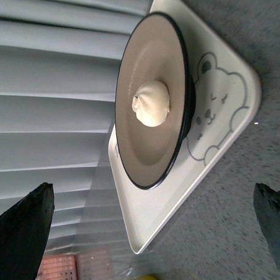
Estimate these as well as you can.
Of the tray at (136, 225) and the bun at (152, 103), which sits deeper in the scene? The tray sits farther back.
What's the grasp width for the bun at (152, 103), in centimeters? Around 4.8 centimeters across.
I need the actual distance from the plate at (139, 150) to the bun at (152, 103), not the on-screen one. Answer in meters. About 0.094 meters apart.
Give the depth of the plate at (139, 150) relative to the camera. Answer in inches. It's roughly 14.7 inches from the lens.
